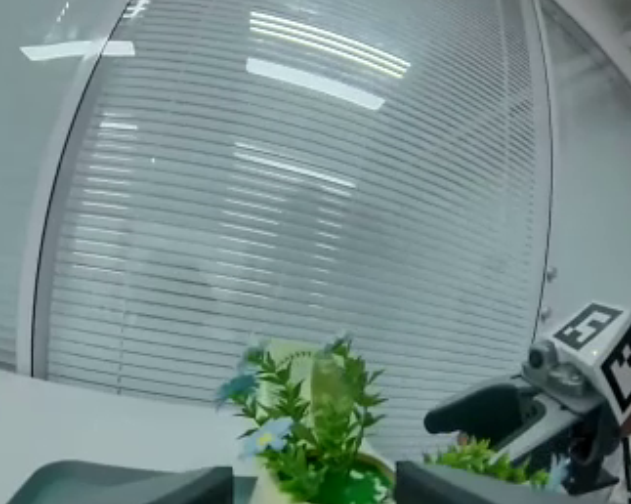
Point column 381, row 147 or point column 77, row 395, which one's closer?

point column 77, row 395

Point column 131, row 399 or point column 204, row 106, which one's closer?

point column 131, row 399

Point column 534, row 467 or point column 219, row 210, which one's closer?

point column 534, row 467

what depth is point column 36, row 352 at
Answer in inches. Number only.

14.3

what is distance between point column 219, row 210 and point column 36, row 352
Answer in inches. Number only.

15.9

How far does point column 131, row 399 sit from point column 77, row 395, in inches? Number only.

3.5

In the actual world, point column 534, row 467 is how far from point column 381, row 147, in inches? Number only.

19.5

